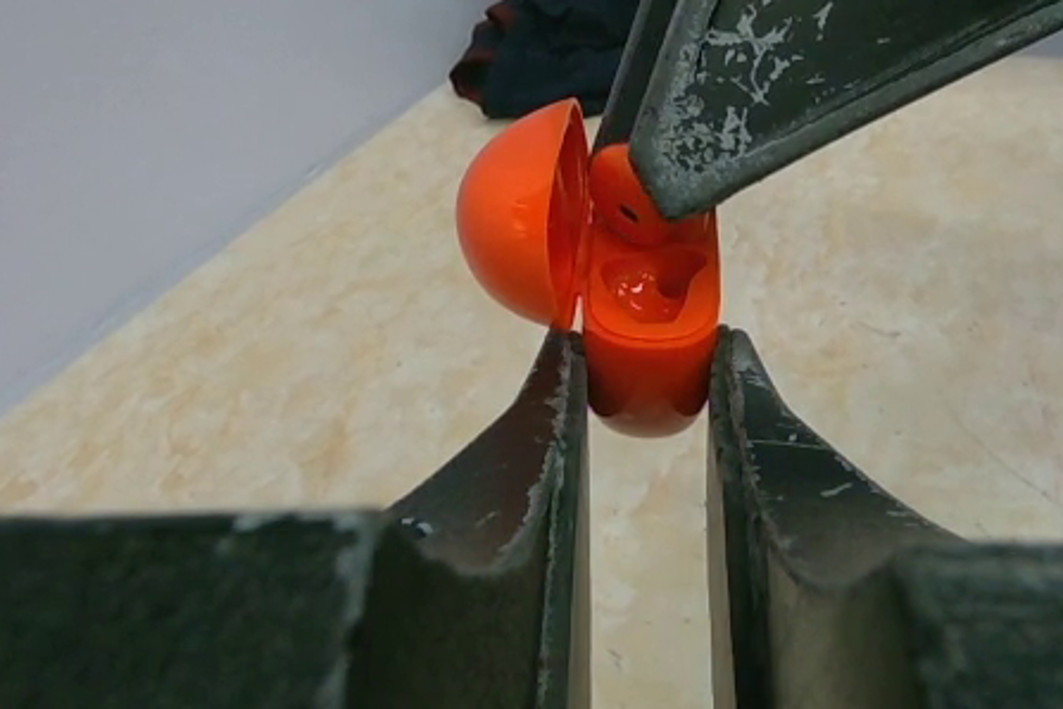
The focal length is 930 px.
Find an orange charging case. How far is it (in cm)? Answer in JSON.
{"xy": [562, 231], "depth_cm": 13.4}
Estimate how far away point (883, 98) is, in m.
0.129
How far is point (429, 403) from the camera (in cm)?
54.2
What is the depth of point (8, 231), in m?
0.607
